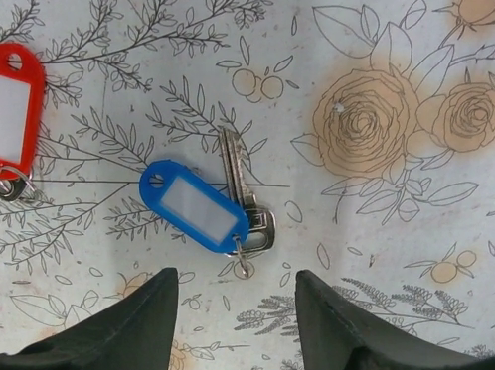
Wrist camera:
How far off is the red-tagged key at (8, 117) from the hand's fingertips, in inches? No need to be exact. 4
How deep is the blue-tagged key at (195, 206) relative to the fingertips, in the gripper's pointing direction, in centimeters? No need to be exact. 3
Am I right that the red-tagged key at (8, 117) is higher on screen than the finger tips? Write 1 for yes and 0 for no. 1
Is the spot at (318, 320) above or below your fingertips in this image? below
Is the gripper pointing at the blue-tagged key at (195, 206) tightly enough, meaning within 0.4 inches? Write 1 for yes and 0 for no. 0
